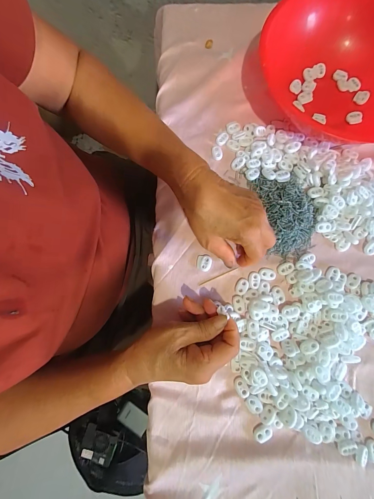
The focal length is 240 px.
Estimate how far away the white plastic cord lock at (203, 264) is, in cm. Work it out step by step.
Edges: (204, 254), (204, 272)
Physical span ≈ 2.4 cm
Span in pixels = 272 - 254 = 18 px
Distance from the camera = focal length · physical span / span in pixels = 240 · 2.4 / 18 = 32.0 cm
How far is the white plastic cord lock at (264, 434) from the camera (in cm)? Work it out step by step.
Edges: (262, 423), (262, 443)
Physical span ≈ 2.4 cm
Span in pixels = 443 - 423 = 20 px
Distance from the camera = focal length · physical span / span in pixels = 240 · 2.4 / 20 = 28.8 cm
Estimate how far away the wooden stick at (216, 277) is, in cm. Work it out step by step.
Edges: (199, 284), (239, 267)
Physical span ≈ 5.9 cm
Span in pixels = √((239 - 199)² + (284 - 267)²) = 43 px
Distance from the camera = focal length · physical span / span in pixels = 240 · 5.9 / 43 = 32.9 cm
